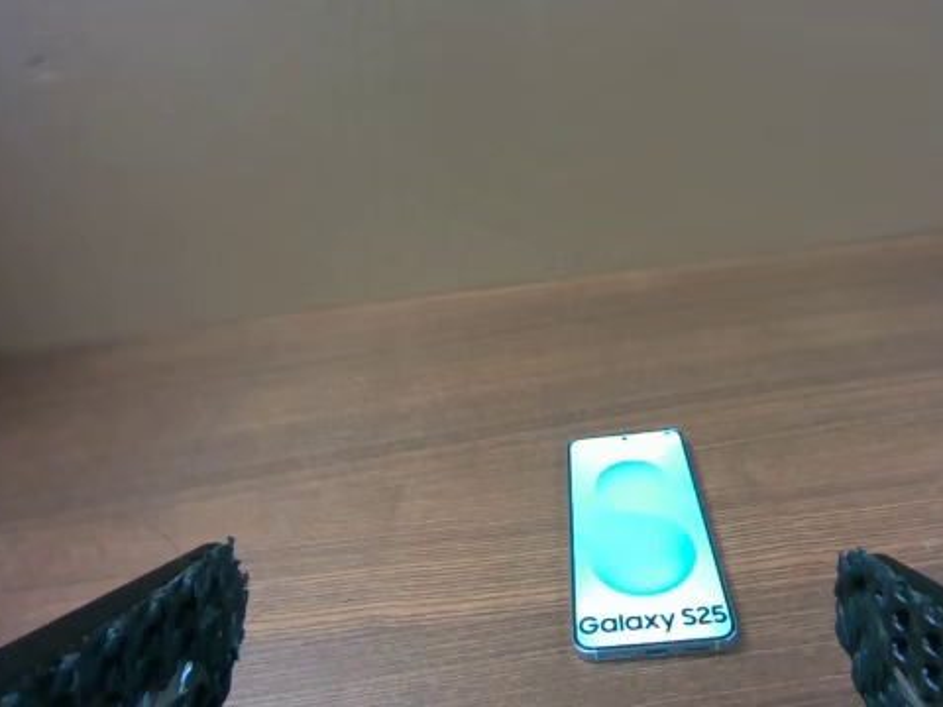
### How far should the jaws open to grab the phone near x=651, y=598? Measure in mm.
The phone near x=651, y=598 is approximately 68 millimetres in width.

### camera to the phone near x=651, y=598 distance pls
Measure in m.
The phone near x=651, y=598 has a depth from the camera of 0.287 metres.

